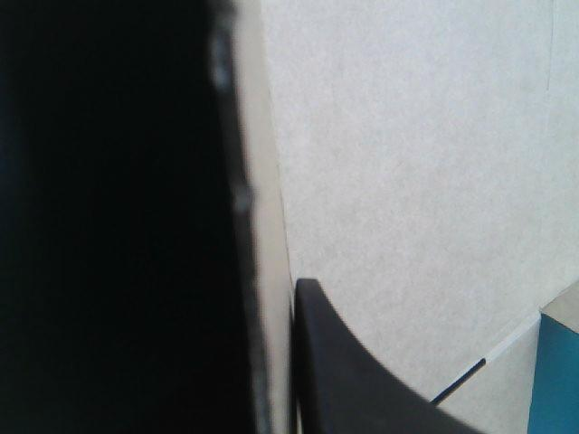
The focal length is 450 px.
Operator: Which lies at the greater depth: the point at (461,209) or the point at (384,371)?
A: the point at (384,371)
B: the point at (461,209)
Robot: B
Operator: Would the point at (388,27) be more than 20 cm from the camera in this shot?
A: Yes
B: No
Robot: B
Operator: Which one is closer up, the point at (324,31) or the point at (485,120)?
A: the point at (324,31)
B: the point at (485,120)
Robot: A
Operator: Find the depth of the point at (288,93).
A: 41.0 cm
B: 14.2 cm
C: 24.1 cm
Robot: B
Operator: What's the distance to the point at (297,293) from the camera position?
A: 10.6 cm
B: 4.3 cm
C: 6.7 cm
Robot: A
